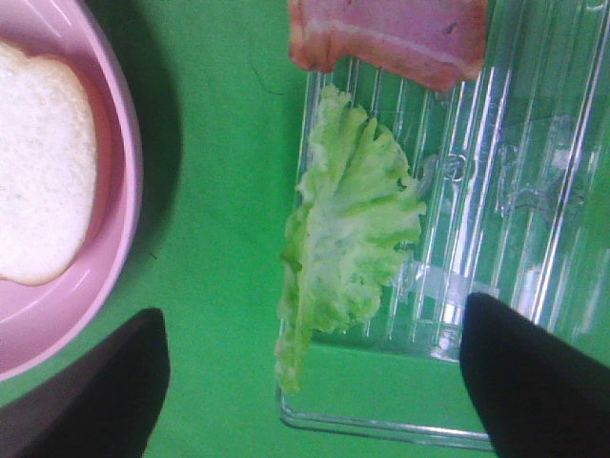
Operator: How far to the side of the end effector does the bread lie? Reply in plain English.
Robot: Laterally, the bread lies away from the gripper tips by 97 millimetres left.
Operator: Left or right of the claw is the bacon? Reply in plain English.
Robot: In the photo, the bacon is found to the right of the gripper.
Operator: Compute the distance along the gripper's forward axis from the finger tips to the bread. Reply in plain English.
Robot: Along where the gripper points, the separation between its tips and the bread is 85 millimetres.
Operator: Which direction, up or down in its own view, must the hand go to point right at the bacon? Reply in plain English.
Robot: The gripper, to aim squarely at the bacon, must move in the image up.
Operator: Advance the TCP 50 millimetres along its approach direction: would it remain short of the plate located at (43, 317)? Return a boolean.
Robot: true
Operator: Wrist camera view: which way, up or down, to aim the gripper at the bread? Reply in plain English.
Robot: For pointing at the bread, the required shift in the wrist image is up.
